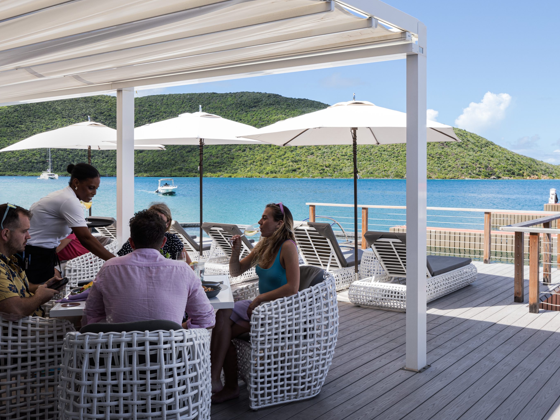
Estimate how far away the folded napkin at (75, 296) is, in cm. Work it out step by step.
Opposite edges: (57, 301), (90, 290)
True span ≈ 19.2 cm
Span in pixels = √((90 - 57)² + (301 - 290)²) = 35 px
Focal length ≈ 530 px
Depth = focal length · true span / span in pixels = 530 · 19.2 / 35 = 290.7 cm
